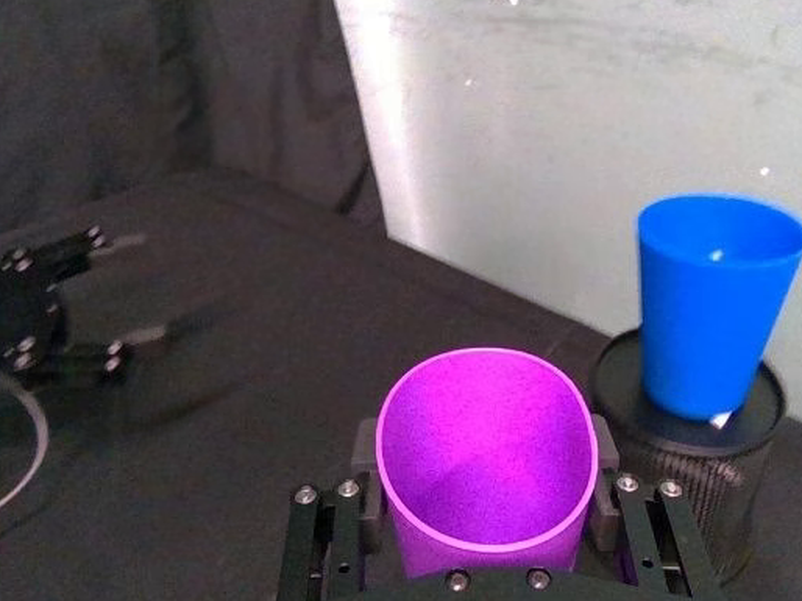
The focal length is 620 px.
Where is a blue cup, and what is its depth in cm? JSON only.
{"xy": [716, 295], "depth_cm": 22.3}
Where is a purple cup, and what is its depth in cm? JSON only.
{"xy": [486, 433], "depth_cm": 17.2}
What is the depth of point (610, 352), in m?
0.303
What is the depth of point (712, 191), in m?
0.646
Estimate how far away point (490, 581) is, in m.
0.104
